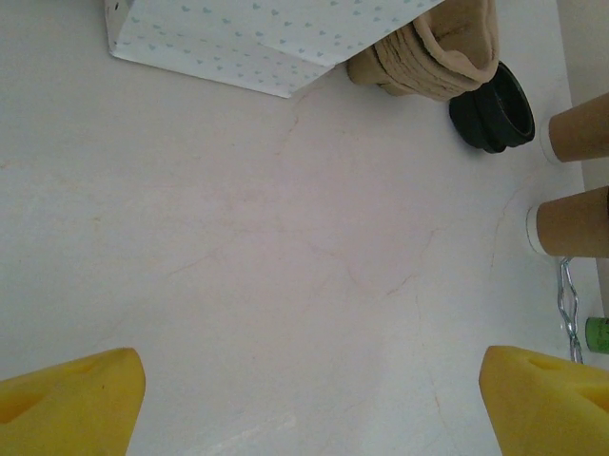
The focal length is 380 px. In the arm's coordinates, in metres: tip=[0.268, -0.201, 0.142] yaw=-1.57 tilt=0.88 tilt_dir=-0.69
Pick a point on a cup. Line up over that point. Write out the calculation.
Cup: pixel (565, 227)
Going straight down, the gripper lands at: (161, 332)
Error right in the picture ≈ 0.421 m
Error up in the picture ≈ 0.091 m
Picture right, in the arm's axes = (cos(yaw), sin(yaw)) = (cos(-1.57), sin(-1.57)) = (0.001, -1.000)
Picture up, in the arm's axes = (-sin(yaw), cos(yaw)) = (1.000, 0.001)
Move = error right × picture right + error up × picture up = 0.421 × (0.001, -1.000) + 0.091 × (1.000, 0.001) = (0.091, -0.421) m
New position = tip + move = (0.268, -0.201) + (0.091, -0.421) = (0.359, -0.622) m
Distance to move = √(0.091² + (-0.421)²) = 0.431 m
Lined up before the move (within 0.02 m)? 0.431 ≥ 0.02, so no
